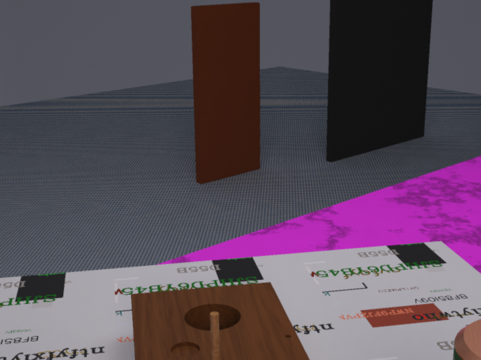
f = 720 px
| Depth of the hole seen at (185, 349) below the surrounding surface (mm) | 3 |
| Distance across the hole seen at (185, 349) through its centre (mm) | 21 |
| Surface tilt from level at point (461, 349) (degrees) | 45 |
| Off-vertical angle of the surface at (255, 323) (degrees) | 90 |
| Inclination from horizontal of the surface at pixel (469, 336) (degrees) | 0 |
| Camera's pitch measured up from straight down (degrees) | 73 |
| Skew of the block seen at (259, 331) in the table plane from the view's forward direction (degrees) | 10 |
